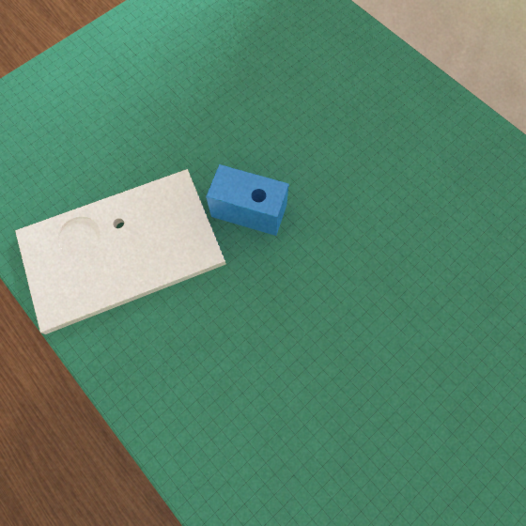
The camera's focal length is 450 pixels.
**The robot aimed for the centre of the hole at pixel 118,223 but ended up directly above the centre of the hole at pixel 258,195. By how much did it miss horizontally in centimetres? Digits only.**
13.7

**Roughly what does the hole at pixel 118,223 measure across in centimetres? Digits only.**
1.1

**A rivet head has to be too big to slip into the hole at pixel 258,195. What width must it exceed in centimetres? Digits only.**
1.4

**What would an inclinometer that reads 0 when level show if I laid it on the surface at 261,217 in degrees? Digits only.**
89

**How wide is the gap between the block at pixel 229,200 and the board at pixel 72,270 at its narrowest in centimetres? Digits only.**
0.5

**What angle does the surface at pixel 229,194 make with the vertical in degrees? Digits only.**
90

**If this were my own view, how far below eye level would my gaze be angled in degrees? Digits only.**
71

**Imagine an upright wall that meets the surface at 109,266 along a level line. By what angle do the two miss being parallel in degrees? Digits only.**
90

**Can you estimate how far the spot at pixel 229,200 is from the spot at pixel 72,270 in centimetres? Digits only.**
16.1

